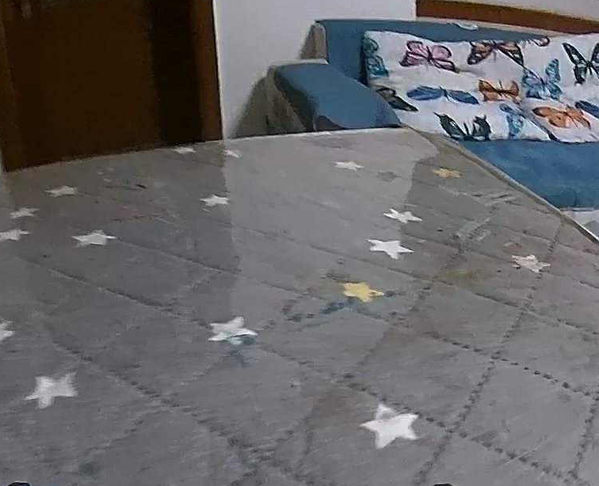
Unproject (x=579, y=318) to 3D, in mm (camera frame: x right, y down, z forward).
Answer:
(152, 35, 290)

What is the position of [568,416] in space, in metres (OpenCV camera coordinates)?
(0.114, 0.067, 0.220)

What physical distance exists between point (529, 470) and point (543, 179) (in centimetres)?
155.3

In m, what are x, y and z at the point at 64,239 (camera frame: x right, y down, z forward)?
(-0.163, -0.006, 0.389)

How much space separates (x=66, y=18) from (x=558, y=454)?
2.431 meters

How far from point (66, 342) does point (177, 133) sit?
2265 millimetres

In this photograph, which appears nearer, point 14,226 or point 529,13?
point 14,226

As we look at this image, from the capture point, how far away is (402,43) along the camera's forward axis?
2019 millimetres

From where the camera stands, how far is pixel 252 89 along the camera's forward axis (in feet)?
7.267

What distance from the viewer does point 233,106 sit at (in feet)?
7.316

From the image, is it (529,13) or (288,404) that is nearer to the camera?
(288,404)

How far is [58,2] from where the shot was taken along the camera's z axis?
2.123m

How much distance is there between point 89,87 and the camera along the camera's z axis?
7.474ft

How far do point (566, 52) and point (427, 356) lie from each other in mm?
2236

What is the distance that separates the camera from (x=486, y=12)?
2430 mm

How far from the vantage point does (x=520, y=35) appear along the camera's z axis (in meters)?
2.111

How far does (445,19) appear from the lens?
2.348 meters

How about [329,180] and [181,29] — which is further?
[181,29]

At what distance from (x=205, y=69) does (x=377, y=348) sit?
2.023m

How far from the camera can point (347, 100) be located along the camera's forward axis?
4.793ft

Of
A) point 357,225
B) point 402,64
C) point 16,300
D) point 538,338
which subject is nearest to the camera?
point 538,338

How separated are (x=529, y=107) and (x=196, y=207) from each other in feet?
6.288

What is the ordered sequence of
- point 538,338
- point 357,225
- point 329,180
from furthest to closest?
1. point 329,180
2. point 357,225
3. point 538,338
